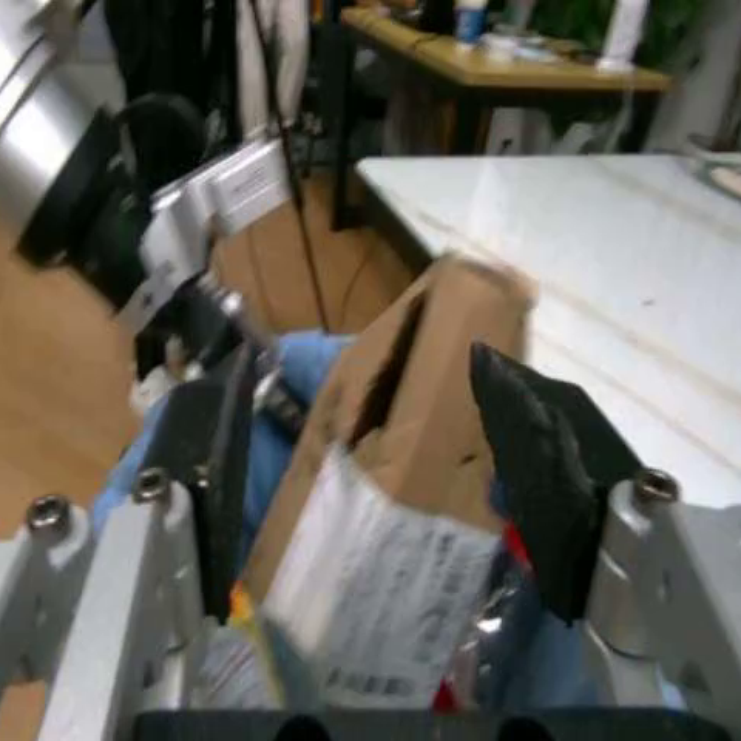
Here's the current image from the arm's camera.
The estimated width of the torn brown cardboard box is 96 mm.
The depth of the torn brown cardboard box is 202 mm.
